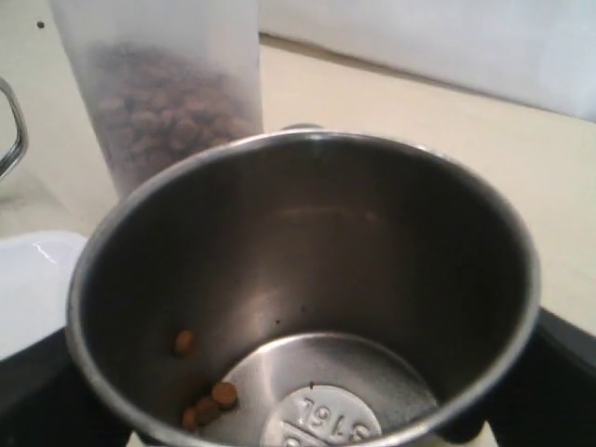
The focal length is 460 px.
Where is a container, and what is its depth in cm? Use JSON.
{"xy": [166, 70], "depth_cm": 15.4}
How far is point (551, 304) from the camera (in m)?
0.192
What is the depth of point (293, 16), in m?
0.477
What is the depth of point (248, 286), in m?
0.123
